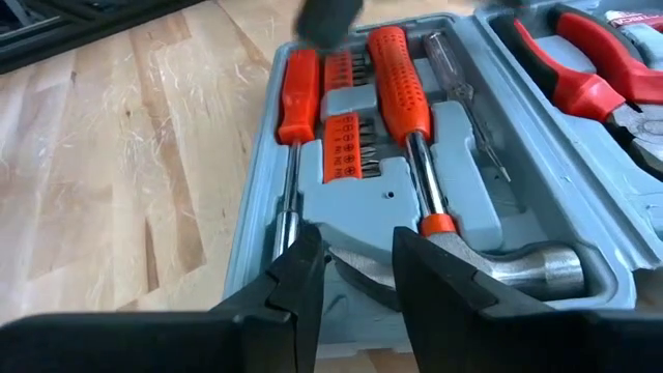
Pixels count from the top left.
Ranking the spot at column 160, row 19 and the spot at column 112, row 87 by depth, the farther comes out as the spot at column 160, row 19.
The camera sees the spot at column 209, row 278 at a depth of 0.12 meters.
Looking through the camera, the spot at column 75, row 187 is about 0.16 meters away.
Of the two, the spot at column 47, row 205 and the spot at column 99, row 75, the farther is the spot at column 99, row 75.
